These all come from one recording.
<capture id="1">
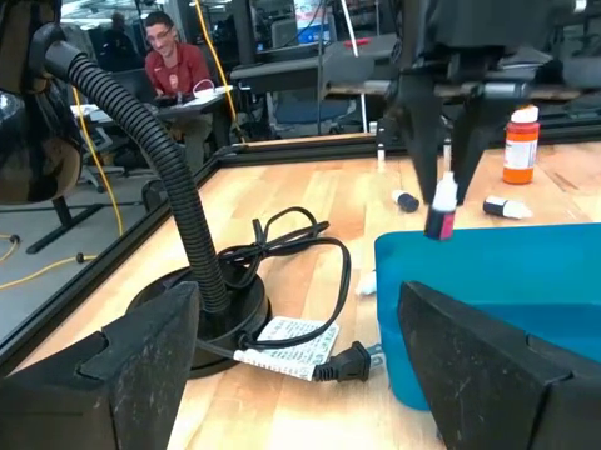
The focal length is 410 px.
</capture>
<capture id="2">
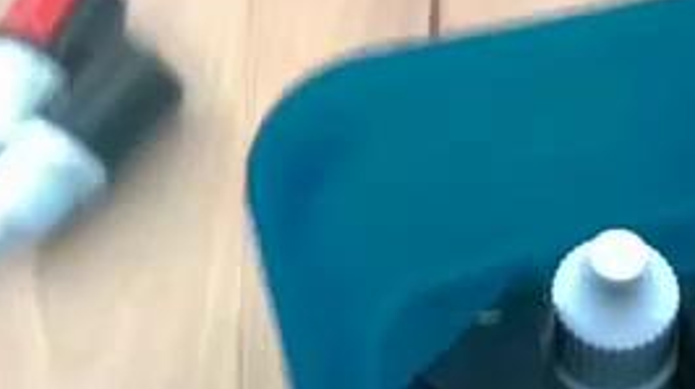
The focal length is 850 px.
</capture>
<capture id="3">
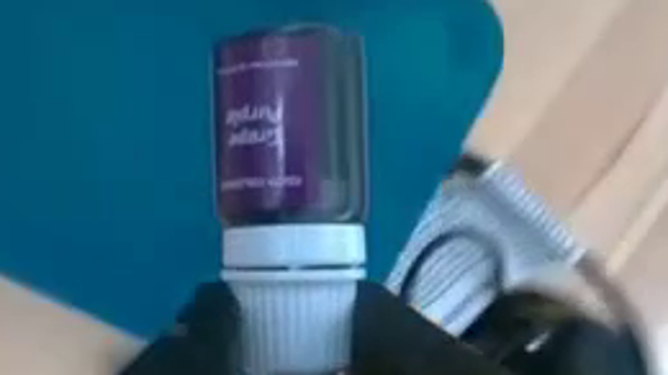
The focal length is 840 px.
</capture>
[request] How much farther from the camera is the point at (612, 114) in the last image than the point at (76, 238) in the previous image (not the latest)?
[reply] 7.9 inches
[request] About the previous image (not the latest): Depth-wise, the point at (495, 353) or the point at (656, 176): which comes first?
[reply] The point at (495, 353)
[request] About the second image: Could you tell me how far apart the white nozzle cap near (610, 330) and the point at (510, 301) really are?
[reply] 0.5 inches
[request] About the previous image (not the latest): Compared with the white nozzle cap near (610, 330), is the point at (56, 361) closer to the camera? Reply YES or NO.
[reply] NO
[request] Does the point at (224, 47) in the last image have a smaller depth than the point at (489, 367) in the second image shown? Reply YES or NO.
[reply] NO
